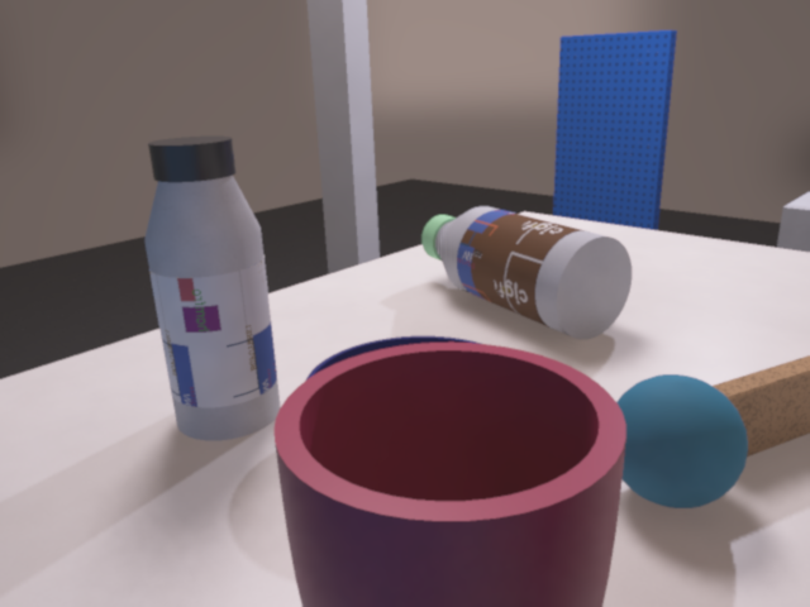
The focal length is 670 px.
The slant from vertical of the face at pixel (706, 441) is 28°.
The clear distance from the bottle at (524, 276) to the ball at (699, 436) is 4 in.
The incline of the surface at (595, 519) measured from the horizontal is 90°.
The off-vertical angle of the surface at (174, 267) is 0°.
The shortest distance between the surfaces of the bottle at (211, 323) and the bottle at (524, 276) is 5 in.
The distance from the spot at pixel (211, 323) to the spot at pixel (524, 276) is 7 in.
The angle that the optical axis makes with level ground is 20°.
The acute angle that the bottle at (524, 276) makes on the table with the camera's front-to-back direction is 31°.
